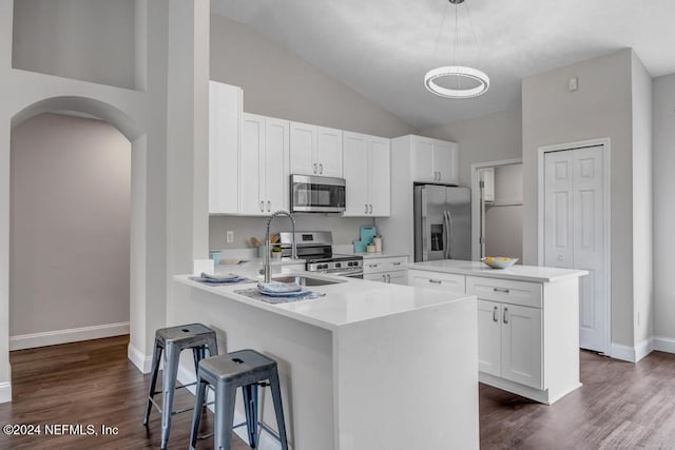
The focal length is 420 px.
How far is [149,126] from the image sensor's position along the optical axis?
11.9 feet

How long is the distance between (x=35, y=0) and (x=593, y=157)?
510 cm

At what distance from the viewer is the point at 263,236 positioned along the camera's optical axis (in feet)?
16.0

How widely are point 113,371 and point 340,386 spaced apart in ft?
9.22

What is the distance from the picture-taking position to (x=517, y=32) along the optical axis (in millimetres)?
3895

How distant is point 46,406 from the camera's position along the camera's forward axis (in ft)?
9.48

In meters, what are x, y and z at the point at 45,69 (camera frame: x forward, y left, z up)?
(3.46, 2.40, 1.29)

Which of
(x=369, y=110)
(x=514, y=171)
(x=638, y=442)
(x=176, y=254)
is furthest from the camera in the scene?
(x=514, y=171)

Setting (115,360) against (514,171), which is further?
(514,171)

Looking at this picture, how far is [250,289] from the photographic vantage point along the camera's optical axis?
2.34 metres

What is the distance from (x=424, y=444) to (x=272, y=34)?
456cm

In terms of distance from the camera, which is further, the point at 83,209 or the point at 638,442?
the point at 83,209

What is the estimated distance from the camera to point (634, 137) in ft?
12.4

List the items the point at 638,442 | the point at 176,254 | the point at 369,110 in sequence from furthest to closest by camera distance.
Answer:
1. the point at 369,110
2. the point at 176,254
3. the point at 638,442

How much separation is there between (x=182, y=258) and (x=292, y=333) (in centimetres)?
179

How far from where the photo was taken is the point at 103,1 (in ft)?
12.2

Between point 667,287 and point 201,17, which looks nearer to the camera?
point 201,17

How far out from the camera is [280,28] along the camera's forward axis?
4.79 metres

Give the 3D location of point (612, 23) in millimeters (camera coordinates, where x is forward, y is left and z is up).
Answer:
(3533, -2314, 1697)

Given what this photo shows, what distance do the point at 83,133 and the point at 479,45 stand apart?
4230 mm

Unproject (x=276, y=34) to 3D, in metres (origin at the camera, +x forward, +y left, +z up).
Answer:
(4.89, 0.71, 2.22)

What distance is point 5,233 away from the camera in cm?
294

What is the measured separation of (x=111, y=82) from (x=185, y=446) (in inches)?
122
